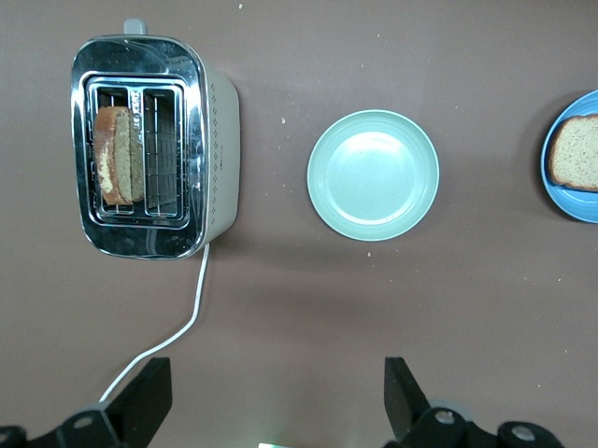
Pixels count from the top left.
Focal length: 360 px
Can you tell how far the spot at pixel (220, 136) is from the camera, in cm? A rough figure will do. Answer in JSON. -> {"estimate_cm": 45}
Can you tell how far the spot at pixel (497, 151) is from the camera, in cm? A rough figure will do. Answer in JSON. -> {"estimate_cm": 56}
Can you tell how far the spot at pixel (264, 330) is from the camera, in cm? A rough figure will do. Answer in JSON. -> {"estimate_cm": 63}
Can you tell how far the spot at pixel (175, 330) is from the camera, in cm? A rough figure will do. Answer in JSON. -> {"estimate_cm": 64}
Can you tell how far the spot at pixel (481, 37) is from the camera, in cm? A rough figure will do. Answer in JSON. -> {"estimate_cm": 53}
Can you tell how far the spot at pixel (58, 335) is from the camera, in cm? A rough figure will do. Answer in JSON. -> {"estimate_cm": 66}
